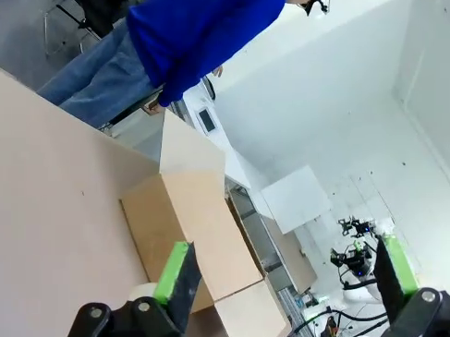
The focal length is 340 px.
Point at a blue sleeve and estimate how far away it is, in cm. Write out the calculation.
Position in the image: (245, 21)
Opposite edges: (208, 33), (229, 58)
Apparent size = √((229 - 208)² + (58 - 33)²) = 33 px
Physical size ≈ 12.2 cm
Depth = focal length × physical size / apparent size = 340 × 12.2 / 33 = 125.7 cm
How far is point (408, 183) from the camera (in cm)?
304.2
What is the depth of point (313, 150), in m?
3.351
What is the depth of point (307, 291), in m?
2.297
